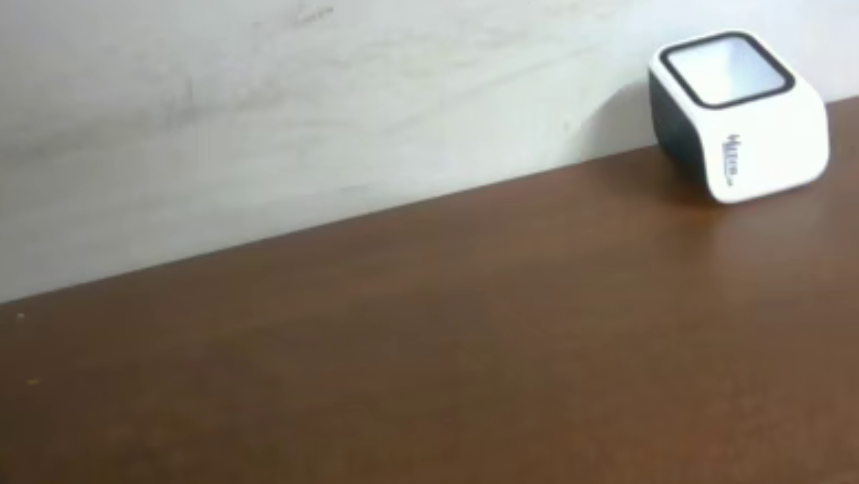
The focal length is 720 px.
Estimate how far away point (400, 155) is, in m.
0.62
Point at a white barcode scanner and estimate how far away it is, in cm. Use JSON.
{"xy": [736, 109], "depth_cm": 48.8}
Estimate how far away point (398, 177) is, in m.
0.63
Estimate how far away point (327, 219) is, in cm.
64.1
